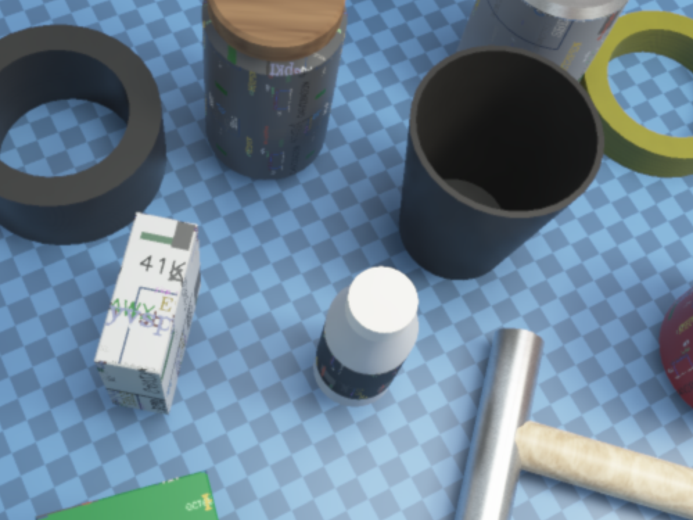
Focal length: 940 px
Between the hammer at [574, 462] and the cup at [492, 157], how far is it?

about 16.9 cm

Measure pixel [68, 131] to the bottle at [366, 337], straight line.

about 23.4 cm

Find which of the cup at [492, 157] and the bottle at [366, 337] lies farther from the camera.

the cup

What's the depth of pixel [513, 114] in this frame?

about 49.0 cm

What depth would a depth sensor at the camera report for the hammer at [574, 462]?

about 46.7 cm

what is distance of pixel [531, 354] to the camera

about 48.6 cm

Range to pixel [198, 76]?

about 55.8 cm

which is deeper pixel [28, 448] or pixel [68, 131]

pixel [68, 131]

